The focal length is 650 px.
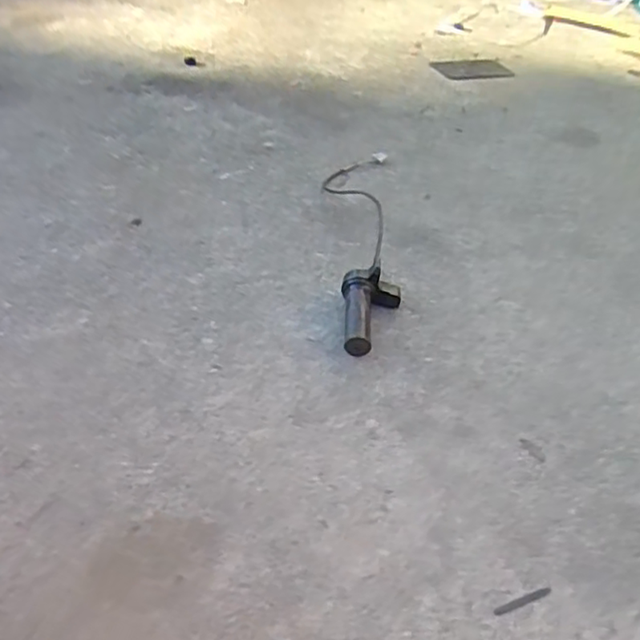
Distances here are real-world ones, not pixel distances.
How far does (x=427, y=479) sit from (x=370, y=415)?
0.319 ft

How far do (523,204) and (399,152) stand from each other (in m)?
0.24

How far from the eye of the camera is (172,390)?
0.75 meters

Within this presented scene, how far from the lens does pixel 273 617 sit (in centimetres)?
56.9

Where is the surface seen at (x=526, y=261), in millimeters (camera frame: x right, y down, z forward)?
(311, -87, 976)

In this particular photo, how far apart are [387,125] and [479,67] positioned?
39.2 cm

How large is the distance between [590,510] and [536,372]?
193mm

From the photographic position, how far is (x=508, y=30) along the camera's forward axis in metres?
1.66

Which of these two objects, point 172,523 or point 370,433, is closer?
point 172,523

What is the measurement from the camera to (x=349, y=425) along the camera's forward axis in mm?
730

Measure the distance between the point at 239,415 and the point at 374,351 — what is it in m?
0.19

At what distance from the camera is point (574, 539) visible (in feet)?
2.12

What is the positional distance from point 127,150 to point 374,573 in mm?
836

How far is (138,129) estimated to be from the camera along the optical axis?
118.4 centimetres

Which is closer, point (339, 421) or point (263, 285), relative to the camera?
point (339, 421)

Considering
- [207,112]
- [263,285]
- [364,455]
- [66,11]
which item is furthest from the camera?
[66,11]

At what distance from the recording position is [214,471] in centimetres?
67.5

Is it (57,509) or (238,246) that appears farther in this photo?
(238,246)

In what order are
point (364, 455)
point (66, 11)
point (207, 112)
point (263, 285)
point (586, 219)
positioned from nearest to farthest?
point (364, 455) → point (263, 285) → point (586, 219) → point (207, 112) → point (66, 11)

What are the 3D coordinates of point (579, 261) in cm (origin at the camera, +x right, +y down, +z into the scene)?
(39.5, -8.8, 98.8)

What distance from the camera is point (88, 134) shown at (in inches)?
45.18

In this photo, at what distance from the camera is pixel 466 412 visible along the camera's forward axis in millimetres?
754

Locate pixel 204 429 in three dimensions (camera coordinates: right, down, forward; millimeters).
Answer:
(-128, 121, 716)
